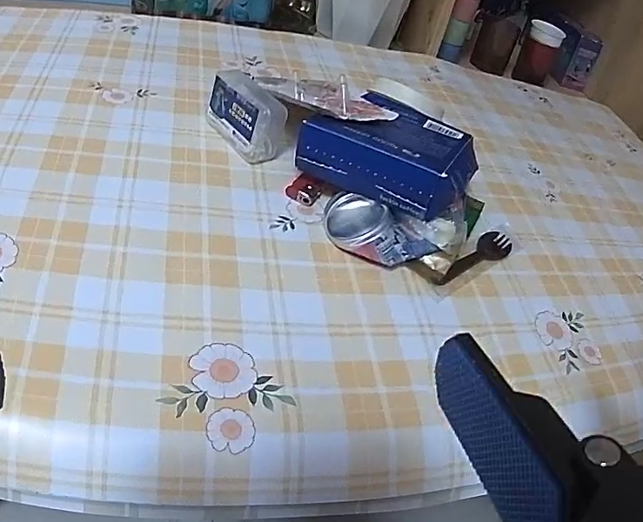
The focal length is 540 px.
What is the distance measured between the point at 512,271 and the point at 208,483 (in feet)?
1.006

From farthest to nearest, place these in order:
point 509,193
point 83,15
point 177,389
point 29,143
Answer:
point 83,15 > point 509,193 > point 29,143 > point 177,389

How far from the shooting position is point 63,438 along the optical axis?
0.246 metres

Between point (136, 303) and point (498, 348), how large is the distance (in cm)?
25.6

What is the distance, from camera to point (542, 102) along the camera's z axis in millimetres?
770

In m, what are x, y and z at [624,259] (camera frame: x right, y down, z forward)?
(0.330, 0.010, 0.514)

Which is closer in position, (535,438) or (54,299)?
(535,438)

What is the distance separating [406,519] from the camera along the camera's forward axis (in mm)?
775

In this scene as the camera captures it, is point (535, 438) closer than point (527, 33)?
Yes

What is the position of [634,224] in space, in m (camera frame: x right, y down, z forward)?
(0.390, -0.030, 0.579)

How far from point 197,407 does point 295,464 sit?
63mm

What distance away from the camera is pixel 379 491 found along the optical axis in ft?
0.962

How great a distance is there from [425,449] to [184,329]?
0.539 ft

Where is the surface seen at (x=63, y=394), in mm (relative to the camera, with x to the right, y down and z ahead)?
(-135, 76, 259)

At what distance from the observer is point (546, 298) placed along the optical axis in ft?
1.419

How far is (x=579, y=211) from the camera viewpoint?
0.554m

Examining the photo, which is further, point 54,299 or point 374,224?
point 374,224

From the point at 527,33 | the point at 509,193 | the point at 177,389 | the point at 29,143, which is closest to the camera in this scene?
the point at 177,389

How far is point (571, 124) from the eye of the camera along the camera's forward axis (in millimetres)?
740

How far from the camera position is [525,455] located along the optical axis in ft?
0.270

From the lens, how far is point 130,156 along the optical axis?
1.348 ft

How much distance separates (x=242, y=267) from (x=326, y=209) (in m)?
0.088

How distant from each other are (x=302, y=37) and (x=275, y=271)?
432 mm
